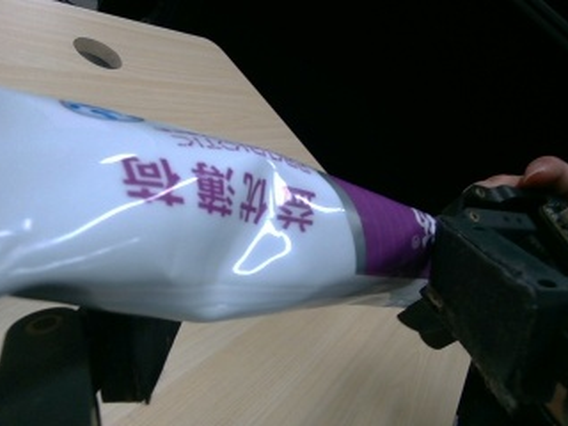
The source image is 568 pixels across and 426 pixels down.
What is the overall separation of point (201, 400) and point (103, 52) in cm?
37.2

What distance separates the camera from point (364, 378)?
341 mm

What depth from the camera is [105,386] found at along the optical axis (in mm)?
73

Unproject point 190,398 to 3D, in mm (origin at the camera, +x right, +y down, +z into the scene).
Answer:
(-57, 113, 234)

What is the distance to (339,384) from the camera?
12.58 inches

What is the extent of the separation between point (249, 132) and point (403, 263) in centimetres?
41.1

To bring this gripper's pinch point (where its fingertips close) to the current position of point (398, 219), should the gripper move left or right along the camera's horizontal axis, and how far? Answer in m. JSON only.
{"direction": "right", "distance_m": 0.023}

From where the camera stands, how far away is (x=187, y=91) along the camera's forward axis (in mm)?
460

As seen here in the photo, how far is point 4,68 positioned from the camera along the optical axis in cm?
30.5

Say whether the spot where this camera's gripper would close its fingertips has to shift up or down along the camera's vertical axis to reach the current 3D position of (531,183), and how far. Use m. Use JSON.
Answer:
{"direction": "up", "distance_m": 0.023}

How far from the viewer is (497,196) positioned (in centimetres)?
18.4

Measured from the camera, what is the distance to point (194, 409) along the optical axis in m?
0.231

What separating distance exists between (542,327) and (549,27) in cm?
94.3

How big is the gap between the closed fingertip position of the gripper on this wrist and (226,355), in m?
0.187

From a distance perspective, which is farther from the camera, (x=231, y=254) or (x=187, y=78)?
(x=187, y=78)

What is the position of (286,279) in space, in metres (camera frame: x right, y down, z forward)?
(0.000, 0.014, 0.081)

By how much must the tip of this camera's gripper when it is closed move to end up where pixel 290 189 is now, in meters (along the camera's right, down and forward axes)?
(-0.007, -0.013, -0.029)

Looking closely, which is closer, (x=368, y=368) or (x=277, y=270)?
(x=277, y=270)

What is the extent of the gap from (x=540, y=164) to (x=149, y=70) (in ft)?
1.304

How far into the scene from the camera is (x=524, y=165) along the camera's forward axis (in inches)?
33.18

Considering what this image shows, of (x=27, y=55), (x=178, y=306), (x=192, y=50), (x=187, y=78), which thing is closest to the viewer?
(x=178, y=306)

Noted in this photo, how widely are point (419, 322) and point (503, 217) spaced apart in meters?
0.079

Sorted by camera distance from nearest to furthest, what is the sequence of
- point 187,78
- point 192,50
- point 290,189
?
point 290,189 < point 187,78 < point 192,50

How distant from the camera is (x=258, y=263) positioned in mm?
77

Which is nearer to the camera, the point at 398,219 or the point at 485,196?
the point at 398,219

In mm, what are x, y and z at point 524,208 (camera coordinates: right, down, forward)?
(119, -2, 191)

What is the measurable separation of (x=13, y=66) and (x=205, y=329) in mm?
265
